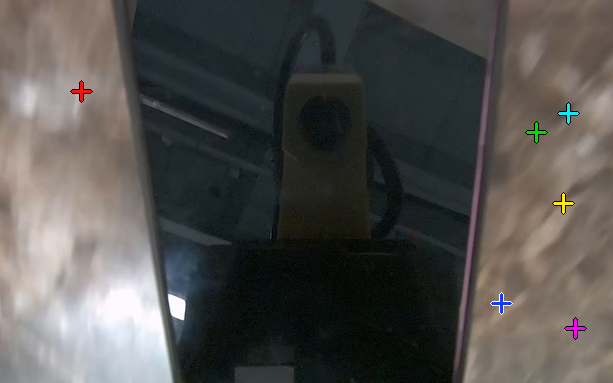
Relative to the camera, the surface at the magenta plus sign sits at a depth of 0.089m.
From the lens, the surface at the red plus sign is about 0.083m away.
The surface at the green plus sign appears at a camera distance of 0.081m.
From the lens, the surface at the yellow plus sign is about 0.083m away.
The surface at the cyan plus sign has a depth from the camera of 0.080m.
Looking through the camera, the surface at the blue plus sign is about 0.088m away.
